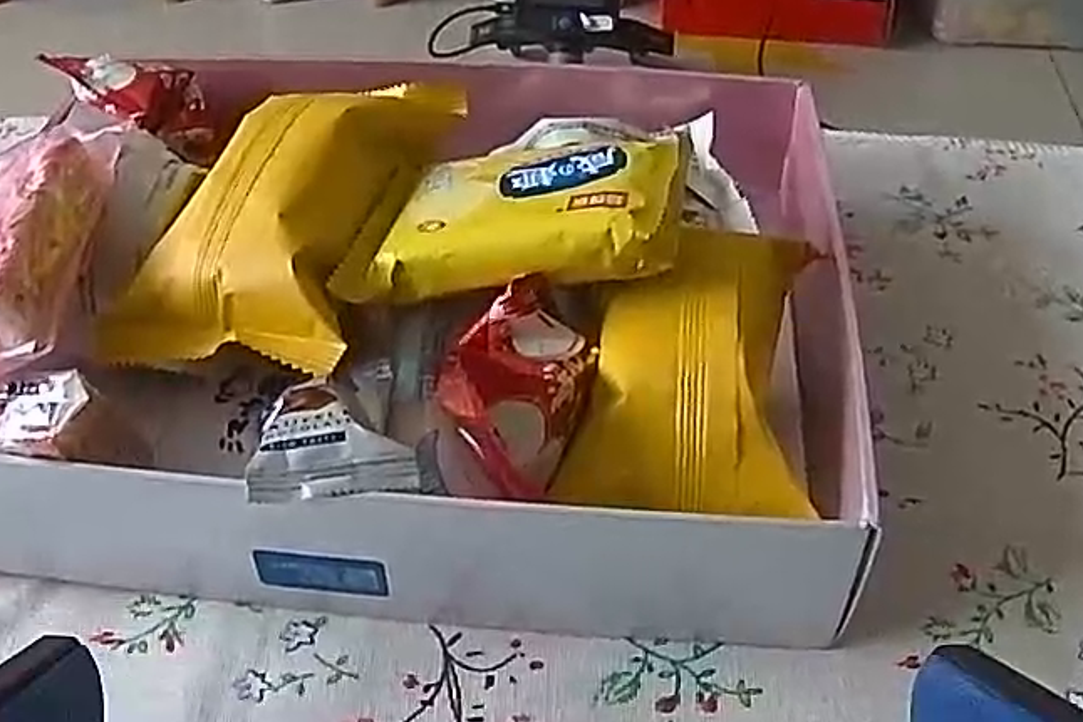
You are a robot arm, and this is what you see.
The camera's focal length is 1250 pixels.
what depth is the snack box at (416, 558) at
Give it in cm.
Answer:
27.9 cm
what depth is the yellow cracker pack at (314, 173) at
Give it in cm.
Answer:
31.8 cm
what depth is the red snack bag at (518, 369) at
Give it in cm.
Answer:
28.2 cm
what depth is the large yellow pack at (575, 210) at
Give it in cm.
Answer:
30.1 cm
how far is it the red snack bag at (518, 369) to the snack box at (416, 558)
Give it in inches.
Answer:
1.9 in
